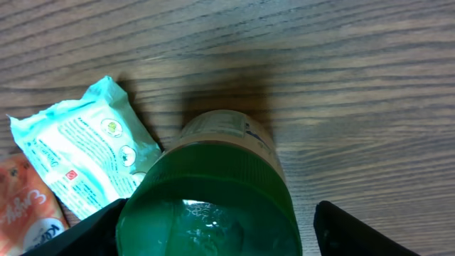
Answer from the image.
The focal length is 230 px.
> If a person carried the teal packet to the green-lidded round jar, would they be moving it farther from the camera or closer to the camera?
Closer
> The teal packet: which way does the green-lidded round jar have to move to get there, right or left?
Left
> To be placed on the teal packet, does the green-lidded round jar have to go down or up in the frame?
Up
